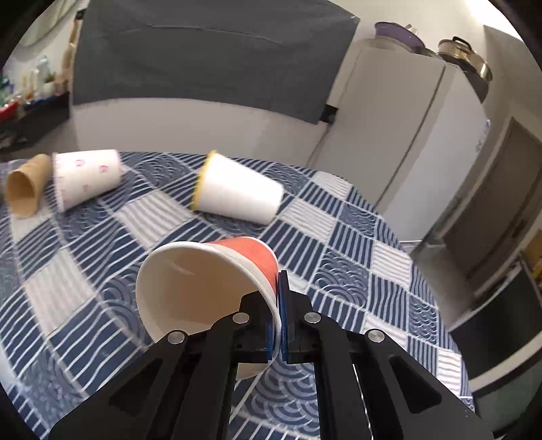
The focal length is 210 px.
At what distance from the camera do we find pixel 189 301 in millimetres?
111

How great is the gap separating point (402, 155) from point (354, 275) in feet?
1.68

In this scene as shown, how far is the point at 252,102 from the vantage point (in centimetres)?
73.4

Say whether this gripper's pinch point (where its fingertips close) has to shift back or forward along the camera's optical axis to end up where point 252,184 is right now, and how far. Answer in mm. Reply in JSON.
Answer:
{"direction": "forward", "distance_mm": 91}

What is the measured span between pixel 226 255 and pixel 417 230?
0.97 meters

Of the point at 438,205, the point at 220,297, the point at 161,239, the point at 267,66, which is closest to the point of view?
the point at 220,297

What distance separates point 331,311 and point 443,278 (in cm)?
208.1

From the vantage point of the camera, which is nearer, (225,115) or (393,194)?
(393,194)

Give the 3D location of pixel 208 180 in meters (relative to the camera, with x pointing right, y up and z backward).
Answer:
(-0.061, 0.045, -0.199)

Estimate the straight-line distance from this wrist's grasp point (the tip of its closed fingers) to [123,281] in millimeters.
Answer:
134

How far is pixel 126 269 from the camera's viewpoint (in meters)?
0.16

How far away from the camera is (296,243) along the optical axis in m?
0.25

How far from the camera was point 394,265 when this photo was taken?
0.905 feet

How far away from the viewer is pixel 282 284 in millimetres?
103

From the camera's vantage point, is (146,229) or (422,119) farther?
(422,119)

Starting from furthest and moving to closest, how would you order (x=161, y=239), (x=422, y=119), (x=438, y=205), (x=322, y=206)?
(x=438, y=205) > (x=422, y=119) > (x=322, y=206) > (x=161, y=239)

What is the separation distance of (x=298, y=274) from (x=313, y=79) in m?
0.84

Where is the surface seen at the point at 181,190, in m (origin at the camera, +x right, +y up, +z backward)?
(-0.120, 0.047, -0.261)

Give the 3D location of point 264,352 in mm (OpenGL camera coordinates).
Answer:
(-2, -45, -64)

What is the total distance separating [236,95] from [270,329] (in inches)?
33.16

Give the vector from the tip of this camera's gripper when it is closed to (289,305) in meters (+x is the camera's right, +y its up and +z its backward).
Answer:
(0.008, 0.001, 0.042)

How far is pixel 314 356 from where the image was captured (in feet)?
0.21

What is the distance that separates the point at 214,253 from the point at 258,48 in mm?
839

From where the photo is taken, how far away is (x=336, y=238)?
0.29 meters

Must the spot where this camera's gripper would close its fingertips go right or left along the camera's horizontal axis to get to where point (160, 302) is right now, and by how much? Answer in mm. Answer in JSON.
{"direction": "left", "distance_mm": 61}

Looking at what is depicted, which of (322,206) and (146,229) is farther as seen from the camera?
(322,206)

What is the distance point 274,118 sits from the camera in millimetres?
807
